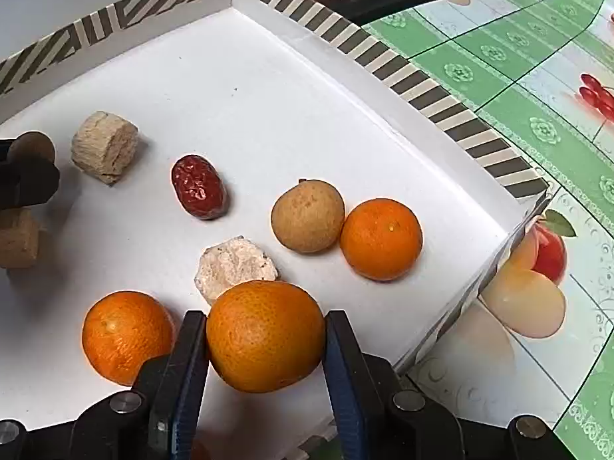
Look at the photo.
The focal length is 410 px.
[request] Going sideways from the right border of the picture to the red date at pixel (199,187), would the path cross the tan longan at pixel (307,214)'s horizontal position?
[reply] yes
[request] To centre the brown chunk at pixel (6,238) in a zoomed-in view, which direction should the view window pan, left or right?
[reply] left
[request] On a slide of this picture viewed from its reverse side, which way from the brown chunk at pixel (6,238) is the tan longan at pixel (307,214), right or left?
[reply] left
